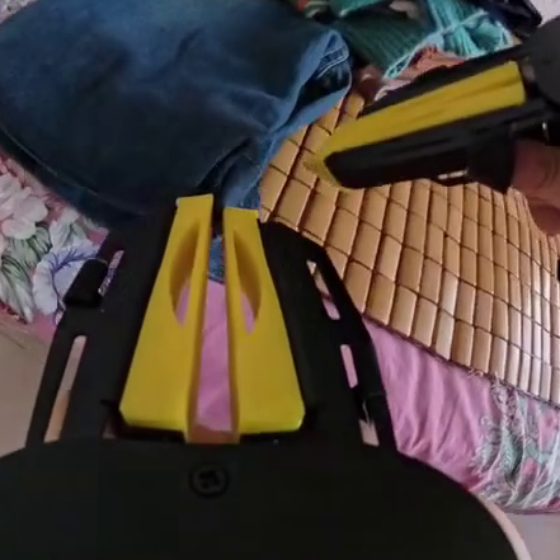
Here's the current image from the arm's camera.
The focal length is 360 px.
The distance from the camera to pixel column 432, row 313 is 13.1 in.
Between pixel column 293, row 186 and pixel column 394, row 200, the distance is 4.6 in.
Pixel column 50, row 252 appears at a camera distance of 8.8 in.
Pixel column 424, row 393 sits 12.1 in from the camera.
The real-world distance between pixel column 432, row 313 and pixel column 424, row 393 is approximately 2.9 in.
